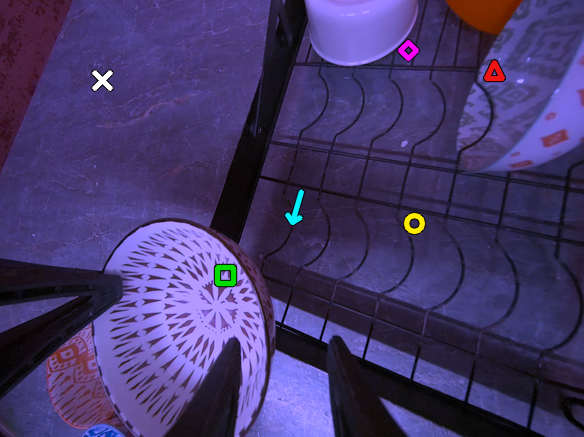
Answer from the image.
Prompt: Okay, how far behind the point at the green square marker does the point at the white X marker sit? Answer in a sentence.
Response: The depth of the point at the white X marker minus the depth of the point at the green square marker comes out to 9.4 inches.

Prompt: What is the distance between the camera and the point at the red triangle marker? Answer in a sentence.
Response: The camera is separated from the point at the red triangle marker by 8.3 inches.

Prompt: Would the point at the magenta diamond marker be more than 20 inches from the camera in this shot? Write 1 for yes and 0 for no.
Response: 0

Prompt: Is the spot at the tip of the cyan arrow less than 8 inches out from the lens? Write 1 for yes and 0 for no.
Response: 0

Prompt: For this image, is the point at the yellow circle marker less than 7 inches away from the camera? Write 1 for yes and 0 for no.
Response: 0

